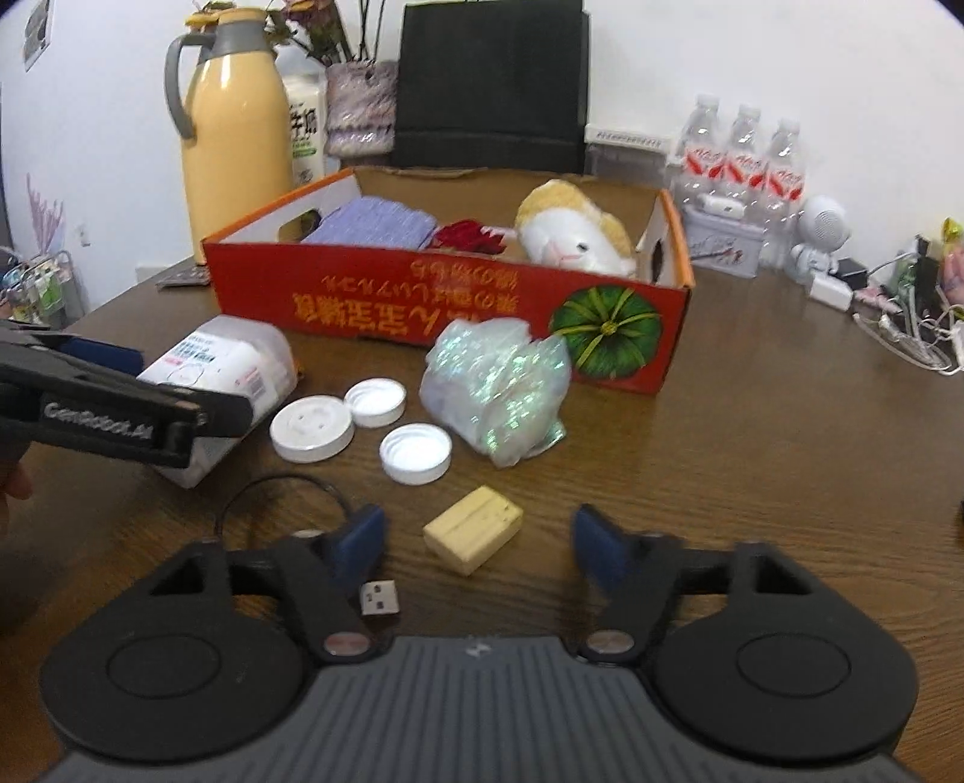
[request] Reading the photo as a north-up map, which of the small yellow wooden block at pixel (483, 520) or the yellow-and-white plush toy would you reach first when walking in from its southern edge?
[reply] The small yellow wooden block.
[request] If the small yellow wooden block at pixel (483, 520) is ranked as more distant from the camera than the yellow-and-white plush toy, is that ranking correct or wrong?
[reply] Wrong.
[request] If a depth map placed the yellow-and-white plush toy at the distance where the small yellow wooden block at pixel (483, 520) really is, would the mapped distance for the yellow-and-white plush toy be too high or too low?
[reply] Too low.
